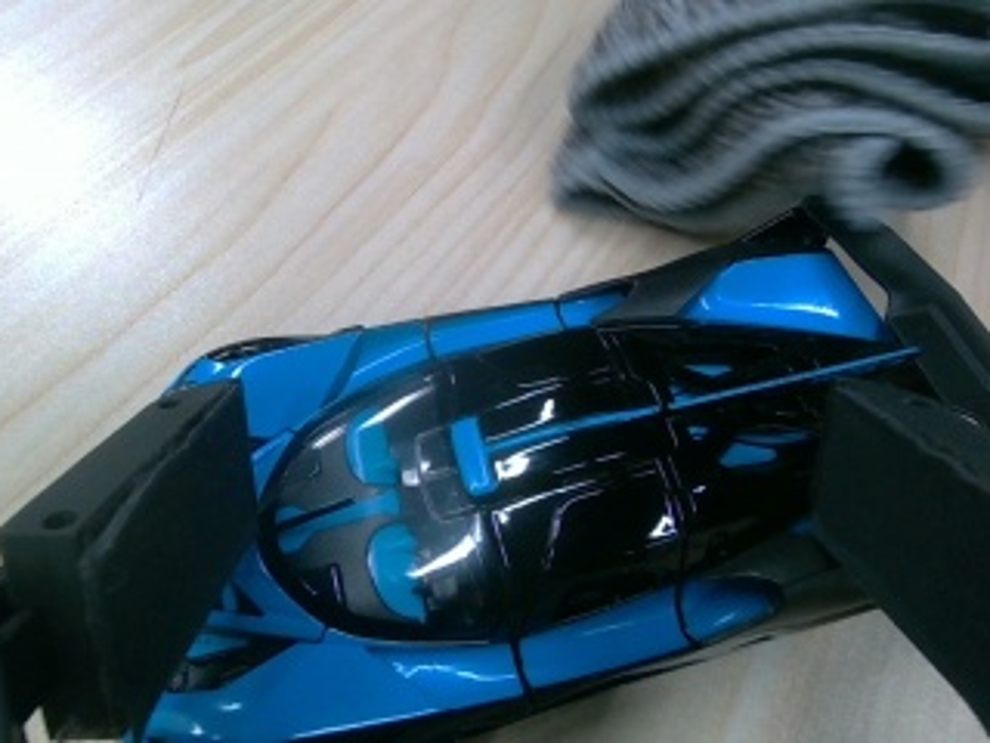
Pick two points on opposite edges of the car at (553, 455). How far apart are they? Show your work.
Physical size ≈ 6.3 cm
Edge pixels: (518, 306), (608, 685)
Apparent size = √((608 - 518)² + (685 - 306)²) = 390 px
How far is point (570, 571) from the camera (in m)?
0.09
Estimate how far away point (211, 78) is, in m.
0.19
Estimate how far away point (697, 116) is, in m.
0.15
